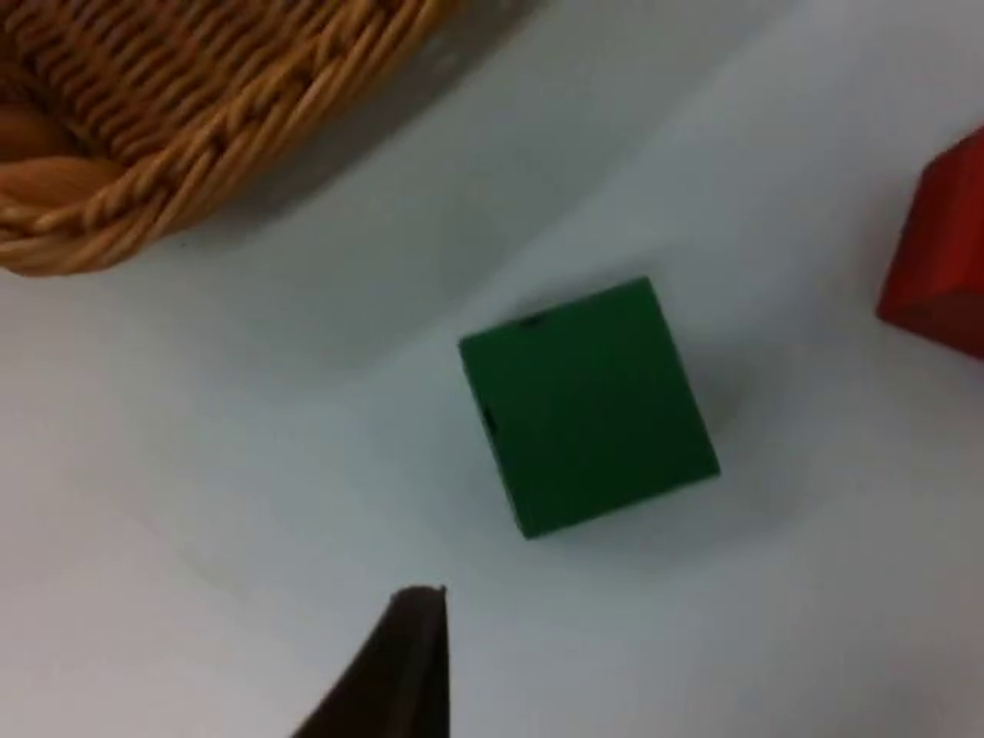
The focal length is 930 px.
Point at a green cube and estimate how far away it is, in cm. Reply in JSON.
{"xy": [592, 422], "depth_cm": 22.1}
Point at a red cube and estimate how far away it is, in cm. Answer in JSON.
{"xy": [934, 288], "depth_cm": 23.6}
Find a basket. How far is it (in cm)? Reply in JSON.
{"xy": [145, 108], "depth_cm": 26.2}
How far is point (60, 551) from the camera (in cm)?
26.0
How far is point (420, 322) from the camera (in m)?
0.270
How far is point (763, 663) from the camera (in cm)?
26.2
